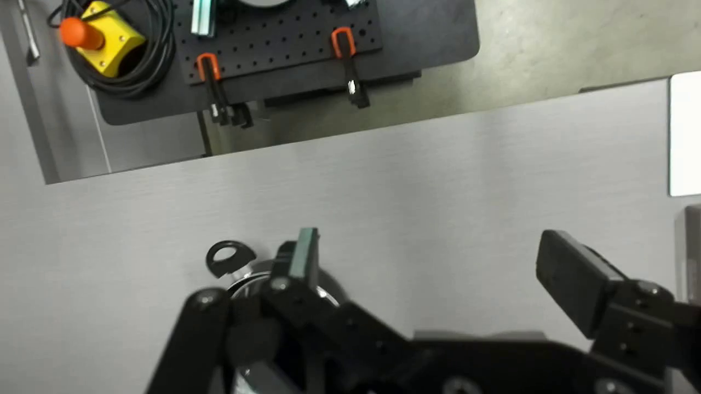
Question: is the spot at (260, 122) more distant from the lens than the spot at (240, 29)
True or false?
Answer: true

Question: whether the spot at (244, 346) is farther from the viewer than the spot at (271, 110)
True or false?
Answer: false

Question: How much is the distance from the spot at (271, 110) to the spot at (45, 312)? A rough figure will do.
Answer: approx 97cm

